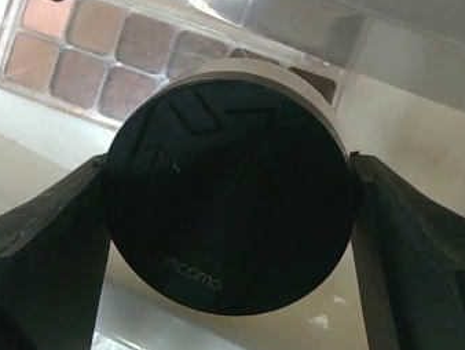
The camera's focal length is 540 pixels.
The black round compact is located 3 cm from the end effector's fingertips.
